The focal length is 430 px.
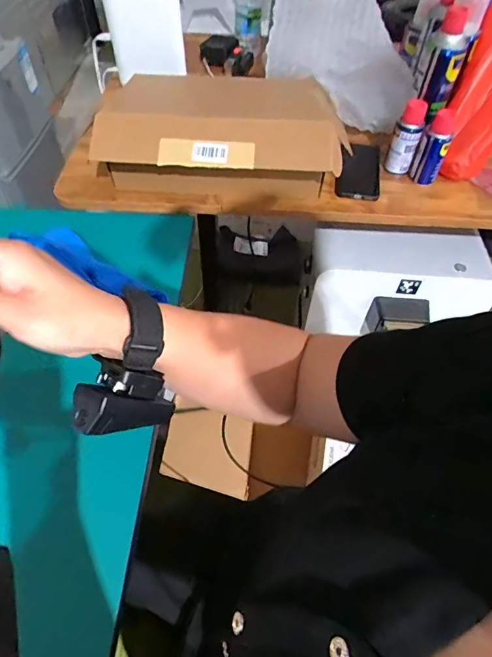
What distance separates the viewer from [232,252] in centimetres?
155.1

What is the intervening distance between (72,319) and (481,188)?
750 millimetres

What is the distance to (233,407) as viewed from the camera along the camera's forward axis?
359 millimetres

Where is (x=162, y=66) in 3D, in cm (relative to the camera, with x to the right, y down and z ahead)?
(-17.5, -55.0, 90.2)

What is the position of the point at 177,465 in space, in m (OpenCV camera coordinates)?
(-0.128, 0.256, 0.802)

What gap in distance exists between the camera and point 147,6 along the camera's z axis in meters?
0.81

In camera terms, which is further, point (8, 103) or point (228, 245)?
point (228, 245)

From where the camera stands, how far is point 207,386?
1.117ft

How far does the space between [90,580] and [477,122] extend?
90.7 centimetres

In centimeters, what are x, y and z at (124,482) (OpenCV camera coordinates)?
(-11.8, 15.0, 41.8)

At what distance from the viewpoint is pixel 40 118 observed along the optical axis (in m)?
1.20

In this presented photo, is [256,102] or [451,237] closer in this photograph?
[256,102]

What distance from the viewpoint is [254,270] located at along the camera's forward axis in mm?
1607

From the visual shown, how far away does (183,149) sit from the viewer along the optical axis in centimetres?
62.9

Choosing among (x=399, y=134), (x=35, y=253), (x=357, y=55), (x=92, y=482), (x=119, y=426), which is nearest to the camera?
(x=35, y=253)

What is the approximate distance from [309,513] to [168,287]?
330 mm

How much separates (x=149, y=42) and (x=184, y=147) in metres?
0.40

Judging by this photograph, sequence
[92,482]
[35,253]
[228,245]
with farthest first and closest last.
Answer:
[228,245] → [92,482] → [35,253]

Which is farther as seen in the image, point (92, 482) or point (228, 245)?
point (228, 245)

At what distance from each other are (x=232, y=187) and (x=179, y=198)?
94 millimetres

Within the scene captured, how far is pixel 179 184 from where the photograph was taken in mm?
757

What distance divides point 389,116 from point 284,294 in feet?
3.02

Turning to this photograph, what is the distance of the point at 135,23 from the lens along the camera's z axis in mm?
837
